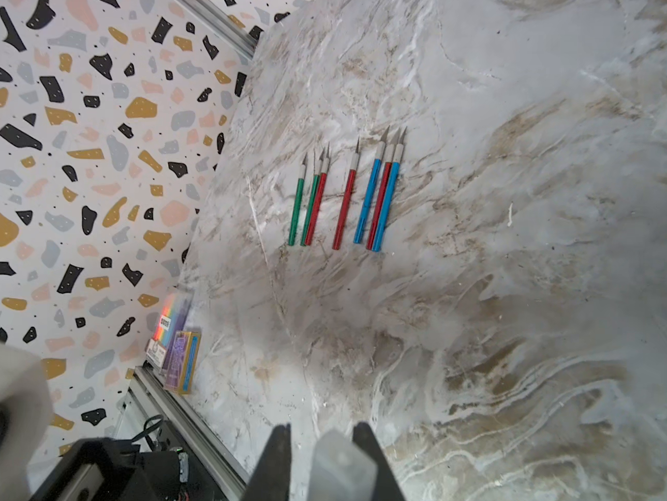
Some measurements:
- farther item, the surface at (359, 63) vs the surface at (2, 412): The surface at (359, 63)
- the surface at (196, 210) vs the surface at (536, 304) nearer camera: The surface at (536, 304)
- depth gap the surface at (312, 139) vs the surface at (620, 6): 242 mm
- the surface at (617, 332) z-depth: 220 mm
